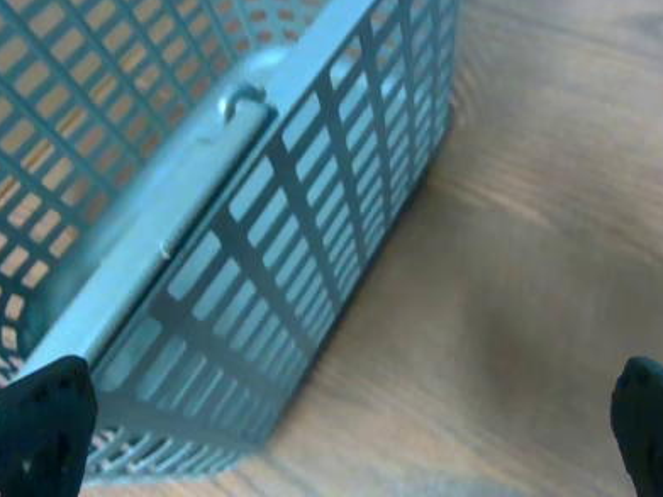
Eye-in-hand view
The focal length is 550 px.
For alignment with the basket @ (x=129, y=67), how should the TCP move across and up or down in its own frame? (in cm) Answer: left 18.3; down 3.4
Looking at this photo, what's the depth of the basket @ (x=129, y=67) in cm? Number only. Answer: 45.3
